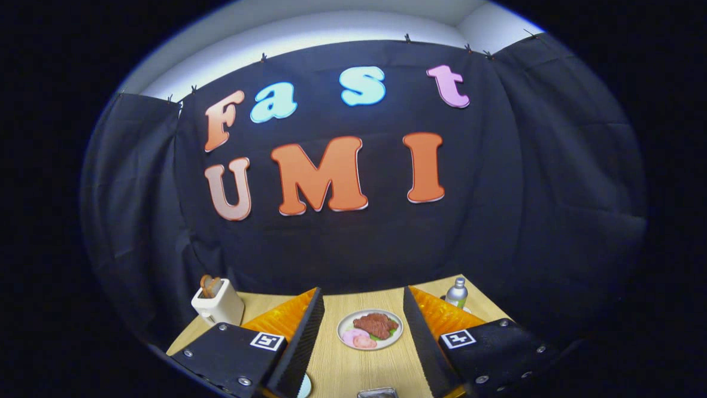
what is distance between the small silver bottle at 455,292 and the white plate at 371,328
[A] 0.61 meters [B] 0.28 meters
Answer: B
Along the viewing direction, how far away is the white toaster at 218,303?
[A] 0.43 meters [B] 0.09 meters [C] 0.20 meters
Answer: A
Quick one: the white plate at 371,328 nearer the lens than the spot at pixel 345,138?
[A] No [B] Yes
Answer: B
